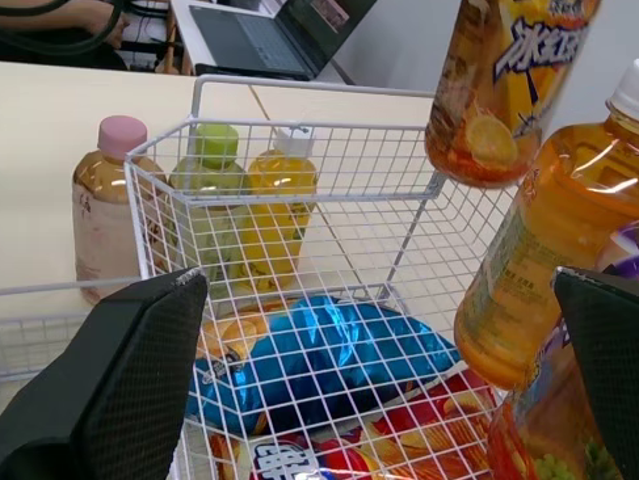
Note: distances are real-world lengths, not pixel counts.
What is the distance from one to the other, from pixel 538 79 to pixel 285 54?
95.6 cm

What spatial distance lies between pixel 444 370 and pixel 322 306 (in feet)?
0.285

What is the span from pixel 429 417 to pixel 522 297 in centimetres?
12.4

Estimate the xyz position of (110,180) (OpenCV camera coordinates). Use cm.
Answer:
(-13.3, -3.8, 33.5)

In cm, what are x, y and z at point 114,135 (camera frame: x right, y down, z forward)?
(-12.8, -6.5, 32.7)

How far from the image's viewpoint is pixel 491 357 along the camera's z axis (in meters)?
0.233

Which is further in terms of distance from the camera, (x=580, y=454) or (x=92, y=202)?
(x=92, y=202)

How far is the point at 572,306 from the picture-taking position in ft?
0.313

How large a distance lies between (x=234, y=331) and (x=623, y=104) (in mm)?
227

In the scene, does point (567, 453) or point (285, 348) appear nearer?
point (567, 453)

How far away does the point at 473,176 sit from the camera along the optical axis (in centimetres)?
25.3

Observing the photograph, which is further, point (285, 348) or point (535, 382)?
point (285, 348)

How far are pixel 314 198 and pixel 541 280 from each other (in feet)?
0.561

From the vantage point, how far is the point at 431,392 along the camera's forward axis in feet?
1.029

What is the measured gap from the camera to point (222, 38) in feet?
3.611

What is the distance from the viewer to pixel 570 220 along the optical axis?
18.5cm

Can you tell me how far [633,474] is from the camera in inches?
2.98

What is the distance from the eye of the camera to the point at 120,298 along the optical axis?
0.253ft

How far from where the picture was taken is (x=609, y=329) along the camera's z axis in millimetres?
81

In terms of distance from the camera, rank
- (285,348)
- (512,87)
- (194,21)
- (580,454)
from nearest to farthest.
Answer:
(580,454) → (512,87) → (285,348) → (194,21)

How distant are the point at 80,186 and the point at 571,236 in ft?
0.974

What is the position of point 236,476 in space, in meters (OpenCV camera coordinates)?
(-0.042, 0.121, 0.265)

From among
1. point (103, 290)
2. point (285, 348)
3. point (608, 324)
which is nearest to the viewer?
point (608, 324)
